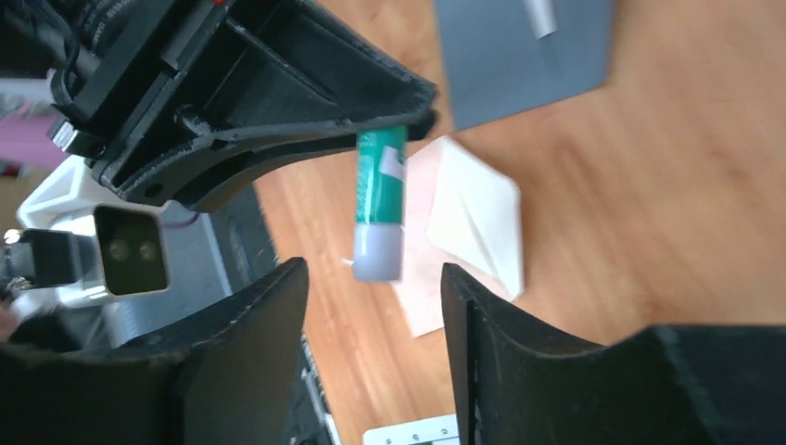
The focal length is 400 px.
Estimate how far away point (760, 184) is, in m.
0.246
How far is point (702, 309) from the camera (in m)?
0.266
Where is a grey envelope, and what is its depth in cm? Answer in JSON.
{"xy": [514, 73], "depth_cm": 32.9}
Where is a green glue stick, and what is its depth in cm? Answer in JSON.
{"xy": [380, 143], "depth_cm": 15.1}
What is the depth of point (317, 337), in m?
0.484
